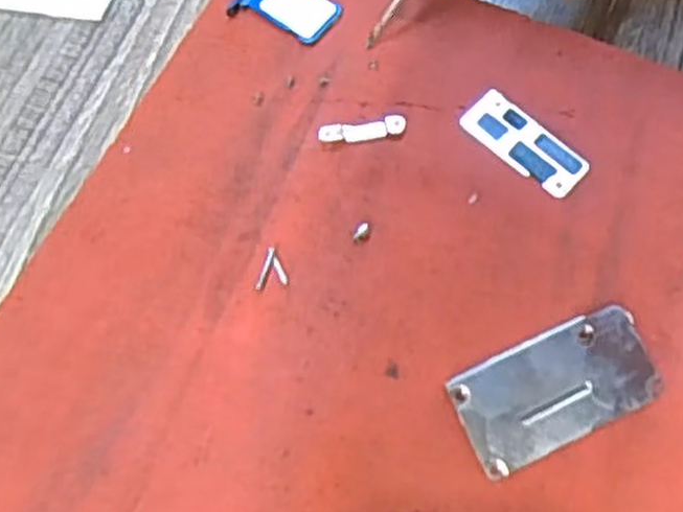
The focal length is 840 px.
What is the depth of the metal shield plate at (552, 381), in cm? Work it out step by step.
Edges: (465, 433), (644, 345)
True size ≈ 3.1 cm
Size in pixels = √((644 − 465)² + (433 − 345)²) = 199 px
Distance = focal length × true size / size in pixels = 840 × 3.1 / 199 = 13.1 cm
